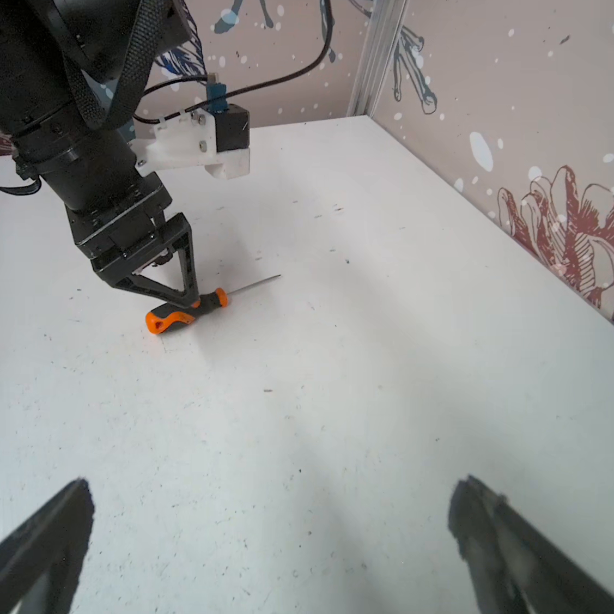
**How far apart are the jaw tips and the screwdriver?
1: 0.517 meters
2: 0.953 meters
3: 0.280 meters**
3: 0.280 meters

